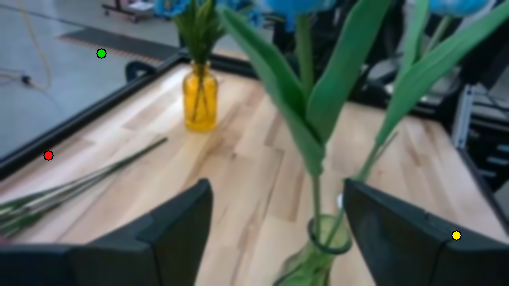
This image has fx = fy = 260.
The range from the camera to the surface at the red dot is 40.0 cm.
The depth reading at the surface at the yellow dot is 6.1 cm.
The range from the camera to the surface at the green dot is 275.1 cm.
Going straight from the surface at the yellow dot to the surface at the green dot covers 335.0 cm.
